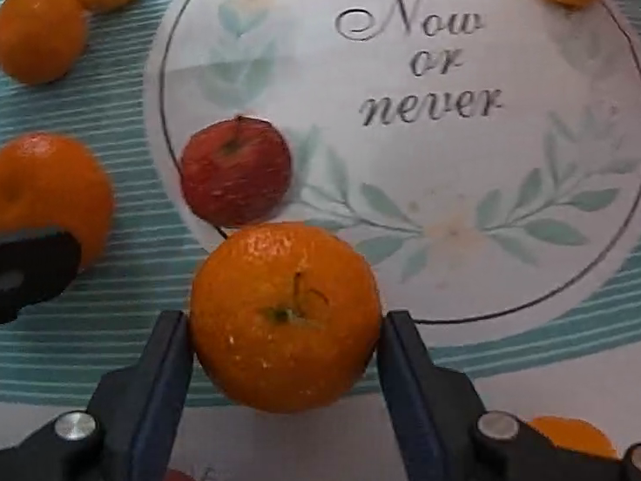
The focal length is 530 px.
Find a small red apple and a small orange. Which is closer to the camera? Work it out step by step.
Small red apple: pixel (236, 165), depth ≈ 14.7 cm
Small orange: pixel (284, 302), depth ≈ 10.3 cm
Compare the depths: 10.3 < 14.7
Closer to the camera: small orange
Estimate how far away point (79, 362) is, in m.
0.152
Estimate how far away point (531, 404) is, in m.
0.137
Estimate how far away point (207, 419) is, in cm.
14.3
